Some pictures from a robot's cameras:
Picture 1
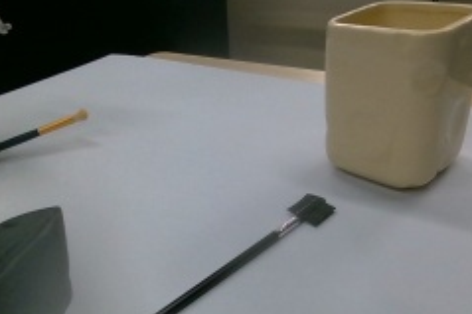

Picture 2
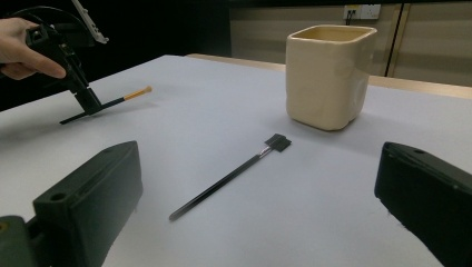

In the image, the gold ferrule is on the left.
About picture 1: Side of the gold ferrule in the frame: left.
